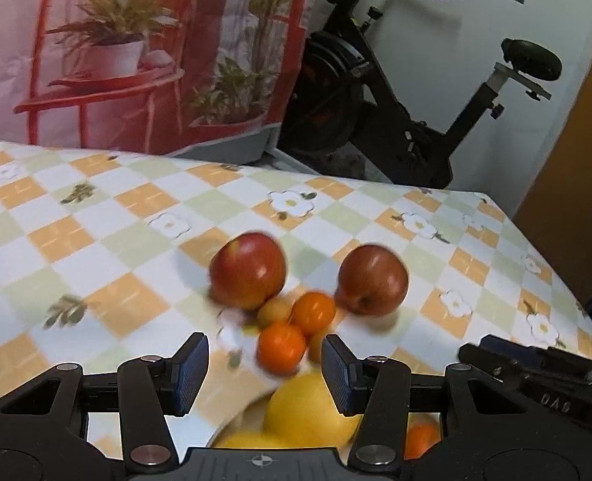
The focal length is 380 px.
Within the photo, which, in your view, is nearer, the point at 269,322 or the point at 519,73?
the point at 269,322

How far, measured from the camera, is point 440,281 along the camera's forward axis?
1.401ft

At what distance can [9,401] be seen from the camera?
6.3 cm

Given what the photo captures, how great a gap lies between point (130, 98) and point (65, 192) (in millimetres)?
589

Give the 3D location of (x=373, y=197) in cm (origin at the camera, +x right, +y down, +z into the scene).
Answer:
(11.3, -6.2, 54.8)

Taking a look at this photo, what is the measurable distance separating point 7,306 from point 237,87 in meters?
1.094

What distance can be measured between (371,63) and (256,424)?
1.395 m

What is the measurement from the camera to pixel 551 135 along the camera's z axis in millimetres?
1194

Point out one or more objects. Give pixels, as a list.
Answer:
- pale dish (230, 428)

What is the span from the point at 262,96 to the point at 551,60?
996 mm

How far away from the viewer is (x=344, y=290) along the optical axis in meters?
0.338

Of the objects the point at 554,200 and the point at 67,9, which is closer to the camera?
the point at 67,9

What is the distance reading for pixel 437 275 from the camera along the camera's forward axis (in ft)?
1.432

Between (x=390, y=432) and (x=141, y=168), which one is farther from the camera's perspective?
(x=141, y=168)

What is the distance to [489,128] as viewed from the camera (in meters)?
1.380

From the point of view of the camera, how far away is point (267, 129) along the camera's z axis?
145.8cm

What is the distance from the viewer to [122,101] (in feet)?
2.781

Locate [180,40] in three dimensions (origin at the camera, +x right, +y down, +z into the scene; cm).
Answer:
(-29.7, -53.6, 88.5)
